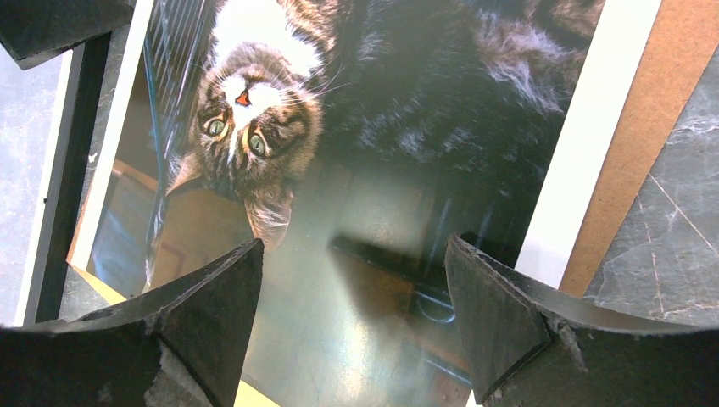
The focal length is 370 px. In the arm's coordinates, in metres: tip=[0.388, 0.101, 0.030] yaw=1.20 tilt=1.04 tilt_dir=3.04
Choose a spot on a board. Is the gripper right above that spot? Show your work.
Board: pixel (653, 127)
Spot straight below the gripper: (374, 245)
Gap right in the image ≈ 0.107 m
Gap up in the image ≈ 0.042 m
Image right, in the arm's axes = (cos(yaw), sin(yaw)) = (cos(1.20), sin(1.20)) = (0.362, 0.932)
Image up, in the arm's axes = (-sin(yaw), cos(yaw)) = (-0.932, 0.362)
Move = gap right · image right + gap up · image up = 0.107 · (0.362, 0.932) + 0.042 · (-0.932, 0.362) = (0.000, 0.115) m
New position = tip + move = (0.388, 0.101) + (0.000, 0.115) = (0.388, 0.216) m
Length of the move = √(0.000² + 0.115²) = 0.115 m
Lined up (within 0.02 m)? 0.115 ≥ 0.02, so no
